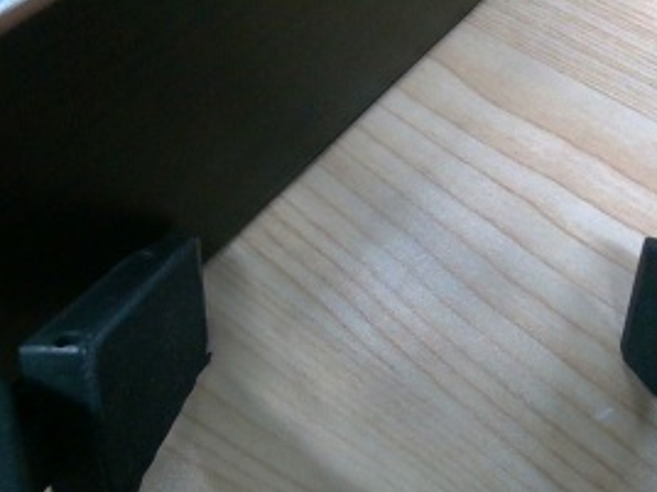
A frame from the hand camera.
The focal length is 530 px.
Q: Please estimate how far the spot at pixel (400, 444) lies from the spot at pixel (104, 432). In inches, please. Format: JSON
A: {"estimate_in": 2.1}
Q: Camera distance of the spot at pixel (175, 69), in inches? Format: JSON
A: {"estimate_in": 2.9}
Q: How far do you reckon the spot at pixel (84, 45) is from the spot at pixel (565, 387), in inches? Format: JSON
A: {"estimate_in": 3.6}
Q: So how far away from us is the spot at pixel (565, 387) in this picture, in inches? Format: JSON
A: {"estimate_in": 3.7}
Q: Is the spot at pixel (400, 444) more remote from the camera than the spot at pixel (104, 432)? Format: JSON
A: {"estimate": true}
